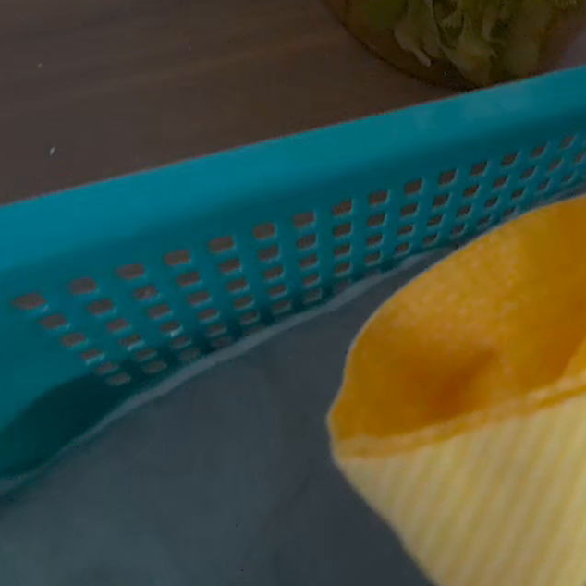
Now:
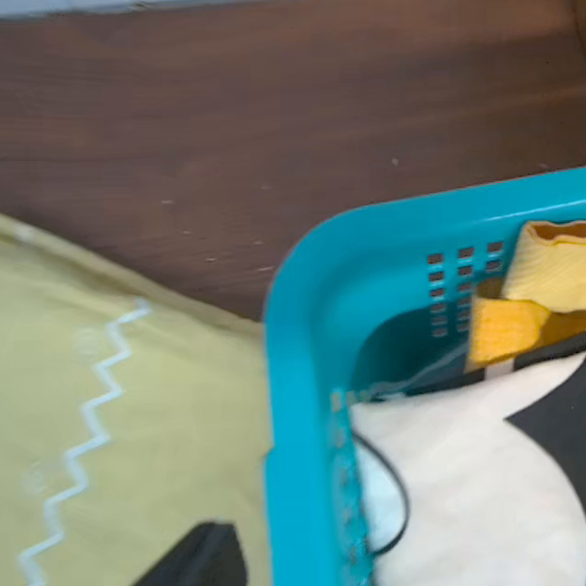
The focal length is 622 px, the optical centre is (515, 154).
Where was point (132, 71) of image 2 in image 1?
out of view
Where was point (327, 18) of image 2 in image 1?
out of view
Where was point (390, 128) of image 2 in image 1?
[48, 104]
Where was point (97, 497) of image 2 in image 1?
out of view
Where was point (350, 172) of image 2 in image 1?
out of view
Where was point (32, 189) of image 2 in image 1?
out of view
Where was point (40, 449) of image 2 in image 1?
out of view
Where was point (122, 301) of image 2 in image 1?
out of view
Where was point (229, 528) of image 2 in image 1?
on the gripper
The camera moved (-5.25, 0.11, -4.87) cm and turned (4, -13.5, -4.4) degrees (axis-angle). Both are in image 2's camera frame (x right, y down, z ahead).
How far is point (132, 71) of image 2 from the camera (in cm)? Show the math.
In image 1: out of view, so can't triangulate
Depth ≈ 31.1 cm
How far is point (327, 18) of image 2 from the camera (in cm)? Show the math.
In image 1: out of view, so can't triangulate
Depth ≈ 33.7 cm
